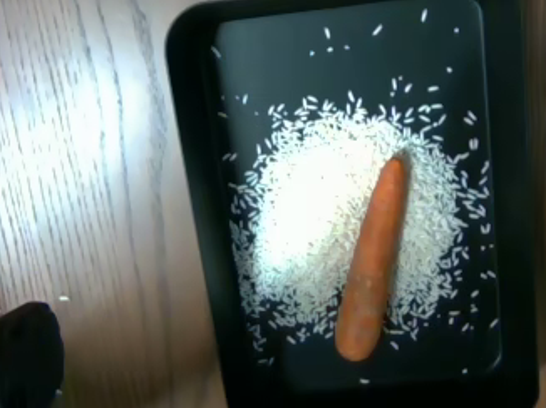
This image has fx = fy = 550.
fingertip closer (the shallow black rectangular tray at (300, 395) or the orange carrot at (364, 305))	the orange carrot
